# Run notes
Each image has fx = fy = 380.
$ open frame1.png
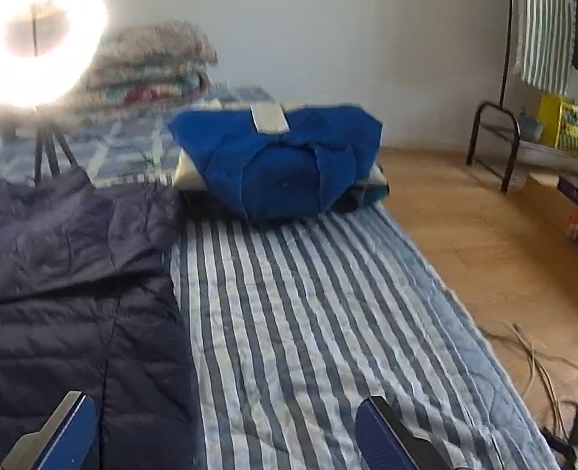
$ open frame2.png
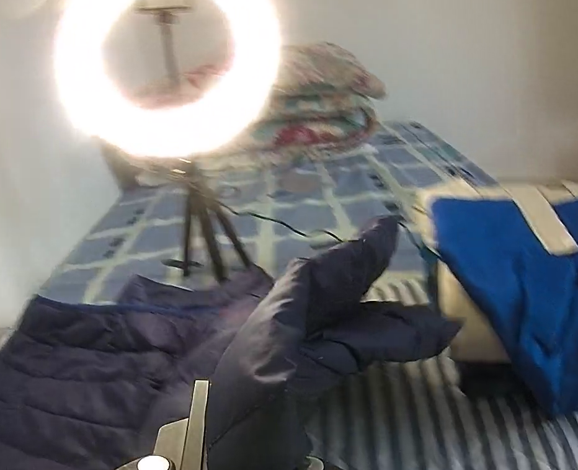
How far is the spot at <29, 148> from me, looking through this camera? 672 mm
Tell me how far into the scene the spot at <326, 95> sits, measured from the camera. 962 mm
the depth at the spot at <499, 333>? 283 mm
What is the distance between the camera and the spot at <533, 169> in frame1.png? 1898 mm
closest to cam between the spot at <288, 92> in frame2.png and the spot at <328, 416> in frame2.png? the spot at <328, 416> in frame2.png
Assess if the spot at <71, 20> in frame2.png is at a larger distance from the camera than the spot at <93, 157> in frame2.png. no
